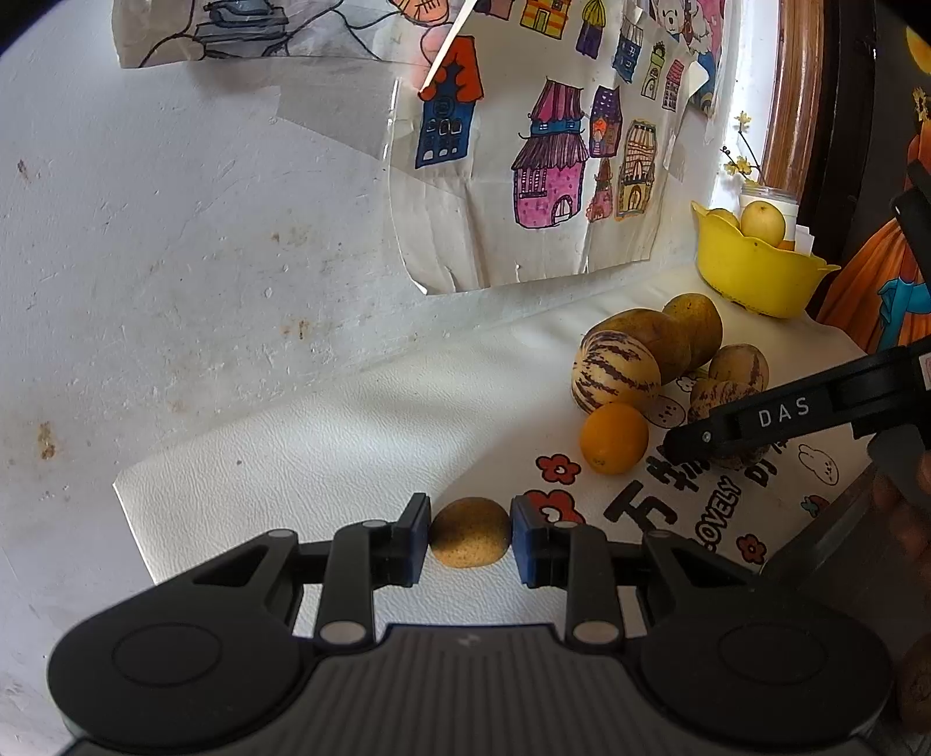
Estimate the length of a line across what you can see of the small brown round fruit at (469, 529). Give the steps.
Real span: about 2.4 cm
Edges: (469, 497), (469, 567)
Span in pixels = 567 - 497 = 70 px
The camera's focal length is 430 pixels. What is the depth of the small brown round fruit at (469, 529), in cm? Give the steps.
Depth = focal length * real span / span in pixels = 430 * 2.4 / 70 = 14.7 cm
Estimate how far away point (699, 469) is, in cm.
21.7
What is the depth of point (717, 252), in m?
0.443
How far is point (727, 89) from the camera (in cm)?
42.0
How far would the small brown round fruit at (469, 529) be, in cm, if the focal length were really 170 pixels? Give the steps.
Depth = focal length * real span / span in pixels = 170 * 2.4 / 70 = 5.8 cm
